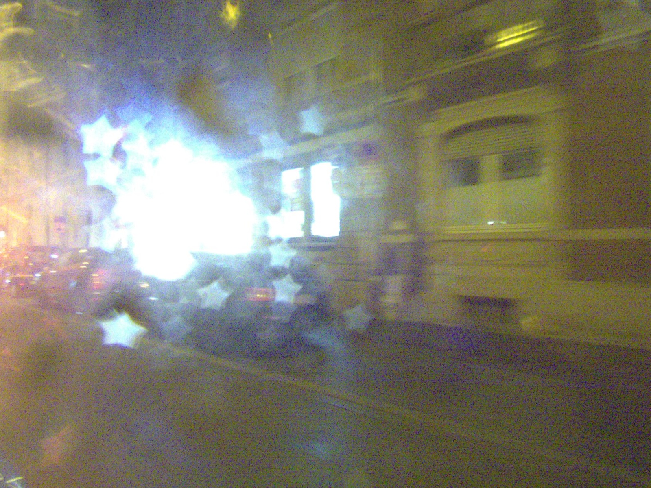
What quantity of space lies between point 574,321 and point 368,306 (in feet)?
11.7

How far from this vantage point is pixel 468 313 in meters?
7.51

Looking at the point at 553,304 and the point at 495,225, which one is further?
the point at 495,225

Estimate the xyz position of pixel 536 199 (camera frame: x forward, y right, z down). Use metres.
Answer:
(7.10, 3.58, -0.74)

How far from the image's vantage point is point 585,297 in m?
6.30

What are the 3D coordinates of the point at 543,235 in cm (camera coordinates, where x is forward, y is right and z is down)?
(671, 348, -14)

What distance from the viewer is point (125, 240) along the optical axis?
16.1 m

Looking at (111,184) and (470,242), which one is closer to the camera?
(470,242)

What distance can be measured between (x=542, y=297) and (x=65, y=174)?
75.3 ft

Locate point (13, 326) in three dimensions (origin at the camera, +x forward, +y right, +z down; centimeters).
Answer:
(794, -637, 164)

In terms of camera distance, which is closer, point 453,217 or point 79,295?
point 453,217

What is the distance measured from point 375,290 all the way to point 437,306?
1.31 m

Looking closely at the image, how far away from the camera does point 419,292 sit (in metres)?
7.96

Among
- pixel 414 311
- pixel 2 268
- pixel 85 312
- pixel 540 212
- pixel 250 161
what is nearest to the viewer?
pixel 540 212

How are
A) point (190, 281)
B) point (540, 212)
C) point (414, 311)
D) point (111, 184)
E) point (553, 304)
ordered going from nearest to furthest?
1. point (190, 281)
2. point (553, 304)
3. point (540, 212)
4. point (414, 311)
5. point (111, 184)

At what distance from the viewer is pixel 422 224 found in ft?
26.4

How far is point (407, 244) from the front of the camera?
8.21 m

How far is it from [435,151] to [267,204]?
4554 millimetres

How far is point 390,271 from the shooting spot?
846cm

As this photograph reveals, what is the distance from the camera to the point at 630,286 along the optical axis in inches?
236

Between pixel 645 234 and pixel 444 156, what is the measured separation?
3.33 meters

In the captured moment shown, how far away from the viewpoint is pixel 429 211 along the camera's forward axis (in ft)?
26.0

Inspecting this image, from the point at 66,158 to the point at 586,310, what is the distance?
23.8 metres
